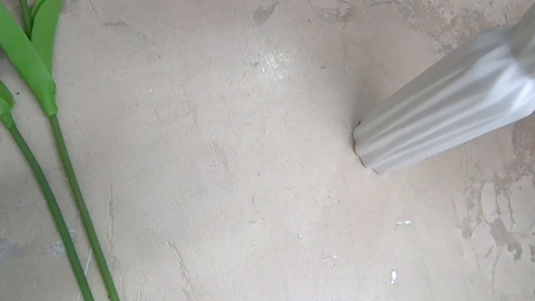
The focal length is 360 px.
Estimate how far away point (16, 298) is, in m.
0.221
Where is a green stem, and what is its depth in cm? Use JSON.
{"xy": [55, 124], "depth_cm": 25.1}
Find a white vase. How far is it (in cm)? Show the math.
Position in the image: (492, 80)
Edge pixels: (446, 55), (490, 130)
Size in the image = sqrt((490 - 446)^2 + (130 - 55)^2) = 87 px
Real size: about 5.5 cm
Depth = focal length * real size / size in the image = 360 * 5.5 / 87 = 22.8 cm
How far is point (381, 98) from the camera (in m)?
0.377
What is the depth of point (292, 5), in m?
0.367
